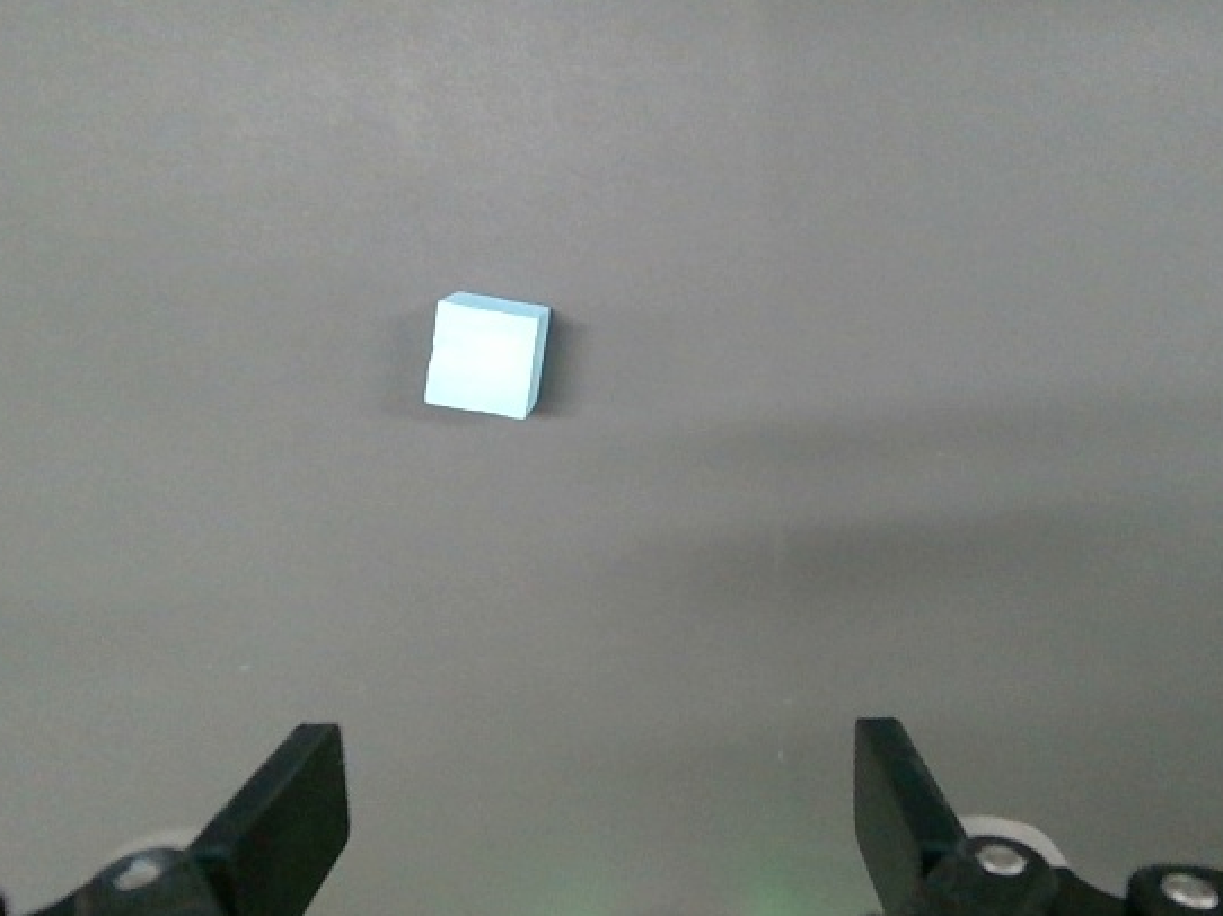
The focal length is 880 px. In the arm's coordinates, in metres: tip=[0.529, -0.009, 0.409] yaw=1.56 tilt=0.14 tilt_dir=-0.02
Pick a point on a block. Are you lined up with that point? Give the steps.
Block: at (488, 341)
Where the gripper would land: (642, 395)
Offset right in the image ≈ -0.084 m
Offset up in the image ≈ 0.045 m
Image right, in the arm's axes = (cos(yaw), sin(yaw)) = (cos(1.56), sin(1.56)) = (0.011, 1.000)
Image up, in the arm's axes = (-sin(yaw), cos(yaw)) = (-1.000, 0.011)
Move = offset right · image right + offset up · image up = -0.084 · (0.011, 1.000) + 0.045 · (-1.000, 0.011) = (-0.046, -0.084) m
New position = tip + move = (0.529, -0.009) + (-0.046, -0.084) = (0.483, -0.093) m
Distance to move = √((-0.046)² + (-0.084)²) = 0.096 m
Lined up (within 0.02 m)? 0.096 ≥ 0.02, so no
